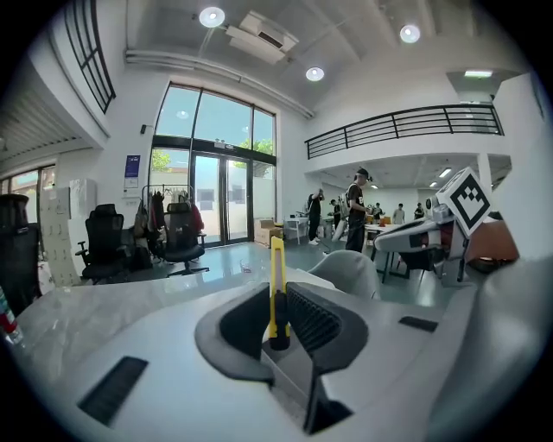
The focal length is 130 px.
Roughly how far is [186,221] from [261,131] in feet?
11.449

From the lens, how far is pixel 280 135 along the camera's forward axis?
12.266ft

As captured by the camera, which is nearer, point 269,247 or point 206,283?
point 206,283

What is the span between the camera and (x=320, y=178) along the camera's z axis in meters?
5.128

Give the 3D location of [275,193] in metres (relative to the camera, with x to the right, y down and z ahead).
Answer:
(-0.047, -0.880, 4.131)

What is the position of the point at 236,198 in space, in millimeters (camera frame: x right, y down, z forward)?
(-1064, -611, 3343)

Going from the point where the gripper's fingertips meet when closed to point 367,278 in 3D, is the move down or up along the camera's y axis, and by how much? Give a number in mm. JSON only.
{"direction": "down", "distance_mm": 199}

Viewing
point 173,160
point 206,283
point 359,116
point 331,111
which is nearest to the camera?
point 206,283

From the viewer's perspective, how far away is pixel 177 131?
2.203 metres

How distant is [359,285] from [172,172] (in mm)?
3461

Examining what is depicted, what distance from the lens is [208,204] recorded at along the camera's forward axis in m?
2.908

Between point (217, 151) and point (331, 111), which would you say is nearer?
point (217, 151)

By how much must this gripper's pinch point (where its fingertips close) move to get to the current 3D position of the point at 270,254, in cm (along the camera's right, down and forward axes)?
(-15.0, 65.4, 263.1)

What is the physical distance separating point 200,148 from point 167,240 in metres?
2.291

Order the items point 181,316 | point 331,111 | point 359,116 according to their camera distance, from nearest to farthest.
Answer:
point 181,316, point 359,116, point 331,111

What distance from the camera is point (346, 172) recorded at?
14.108ft

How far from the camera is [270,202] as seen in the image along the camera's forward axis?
402.4 centimetres

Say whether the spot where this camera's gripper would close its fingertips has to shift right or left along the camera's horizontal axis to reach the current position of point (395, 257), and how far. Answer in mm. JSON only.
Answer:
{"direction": "right", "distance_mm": 2245}

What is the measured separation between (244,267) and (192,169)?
3.114 metres

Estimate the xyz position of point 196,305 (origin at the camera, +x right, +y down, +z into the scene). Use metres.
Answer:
(-0.234, 0.246, 0.309)

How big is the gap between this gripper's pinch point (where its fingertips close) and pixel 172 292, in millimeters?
495

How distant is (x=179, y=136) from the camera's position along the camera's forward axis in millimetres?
2229

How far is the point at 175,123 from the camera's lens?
2134mm

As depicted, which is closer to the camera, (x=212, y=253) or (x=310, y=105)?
(x=212, y=253)

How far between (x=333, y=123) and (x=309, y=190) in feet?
8.176

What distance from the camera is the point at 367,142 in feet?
9.351

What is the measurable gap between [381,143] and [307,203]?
2625mm
